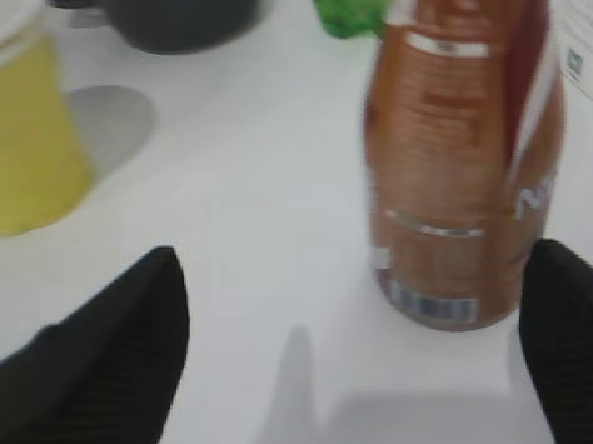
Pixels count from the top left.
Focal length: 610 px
Q1. Looking at this wrist-camera photo, should the end effector go up or down to be pointed right at the coffee bottle? Return JSON.
A1. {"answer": "up"}

Q2. Tell me the along-axis distance from the gripper's tips to the coffee bottle. Answer in cm. Return JSON.
A2. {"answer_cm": 2.0}

Q3. What lateral offset separates the coffee bottle from the gripper's fingertips, in cm? Return JSON. Count right as positive.
A3. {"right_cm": 2.4}

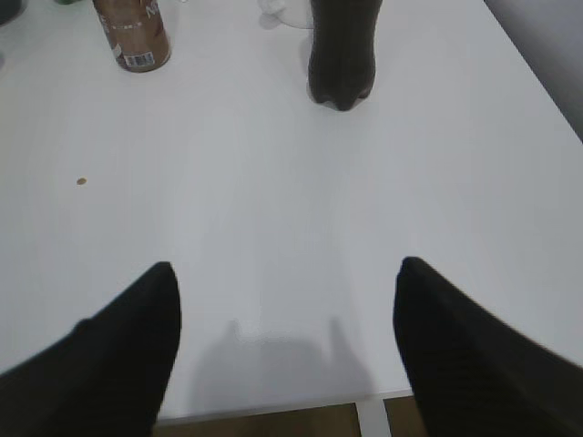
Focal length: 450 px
Q4. Looking at this wrist-camera photo, should the end effector go up or down to be pointed right at the dark bottle at pixel (342, 51)? Return JSON.
A4. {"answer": "up"}

Q5. Tell me the along-axis distance from the gripper's tips to the dark bottle at pixel (342, 51). Answer in cm. Return JSON.
A5. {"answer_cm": 26.4}

Q6. What lateral offset separates the dark bottle at pixel (342, 51) from the gripper's fingertips, in cm? Return JSON. Positive means right.
A6. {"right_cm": 4.6}

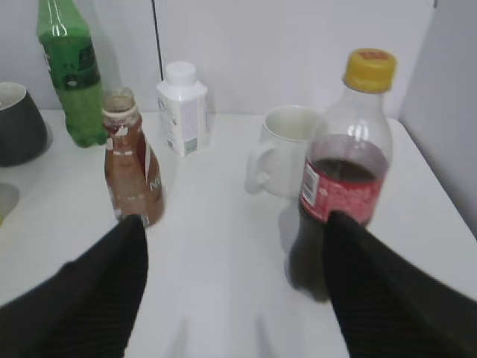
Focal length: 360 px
Q7. Tell me the along-axis distance from the gripper's tips to the cola bottle at pixel (346, 175). Answer in cm. Return JSON.
A7. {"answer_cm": 12.8}

Q8. What lateral offset separates the coffee at pixel (133, 172) from the gripper's fingertips, in cm? Return JSON. Use signs: + is right.
A8. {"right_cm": -9.5}

